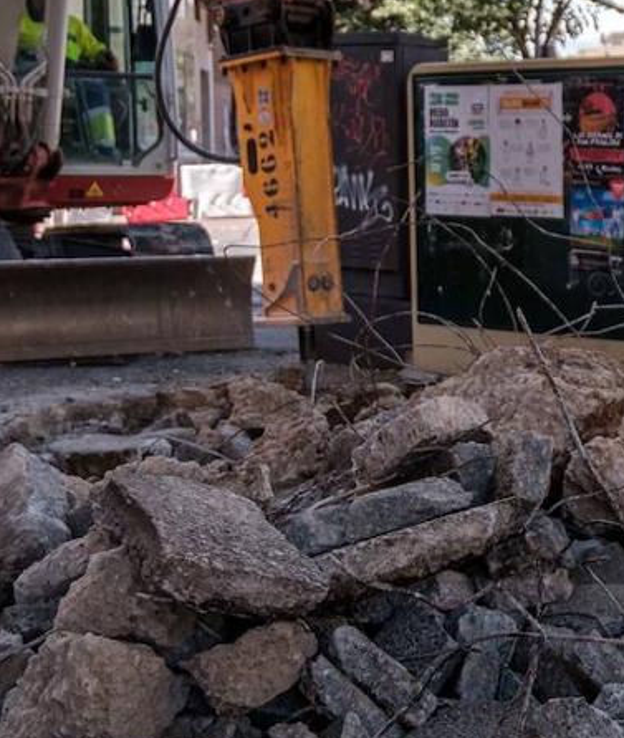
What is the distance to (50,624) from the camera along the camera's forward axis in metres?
3.60

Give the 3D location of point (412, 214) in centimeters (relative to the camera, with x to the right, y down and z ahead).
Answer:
(52, -80, 773)

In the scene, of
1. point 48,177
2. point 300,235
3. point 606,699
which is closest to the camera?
point 606,699

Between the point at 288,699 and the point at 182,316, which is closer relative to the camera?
the point at 288,699

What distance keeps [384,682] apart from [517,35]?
33751 mm

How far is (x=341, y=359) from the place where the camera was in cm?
875

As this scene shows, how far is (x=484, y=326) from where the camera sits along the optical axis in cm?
774

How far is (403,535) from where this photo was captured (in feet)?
11.7

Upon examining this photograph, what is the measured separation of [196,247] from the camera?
433 inches

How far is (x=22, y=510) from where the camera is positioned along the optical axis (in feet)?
13.3

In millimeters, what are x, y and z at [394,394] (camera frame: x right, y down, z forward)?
(349, 107, 6367)

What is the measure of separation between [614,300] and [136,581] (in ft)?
14.5

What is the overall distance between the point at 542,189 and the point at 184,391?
2116 millimetres

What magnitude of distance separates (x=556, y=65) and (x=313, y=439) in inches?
128

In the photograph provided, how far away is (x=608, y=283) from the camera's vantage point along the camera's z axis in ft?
23.7

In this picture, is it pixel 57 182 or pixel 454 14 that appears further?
pixel 454 14

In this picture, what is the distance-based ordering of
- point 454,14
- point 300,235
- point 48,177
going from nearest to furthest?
point 300,235, point 48,177, point 454,14

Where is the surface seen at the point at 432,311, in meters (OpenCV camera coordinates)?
(0.63, -0.30, 7.92)

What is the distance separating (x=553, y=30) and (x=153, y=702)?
34.6 metres

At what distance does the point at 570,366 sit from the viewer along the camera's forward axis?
16.0 ft

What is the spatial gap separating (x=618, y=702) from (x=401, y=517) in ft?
2.25

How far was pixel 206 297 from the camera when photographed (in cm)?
1004

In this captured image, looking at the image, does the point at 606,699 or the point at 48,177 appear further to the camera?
the point at 48,177
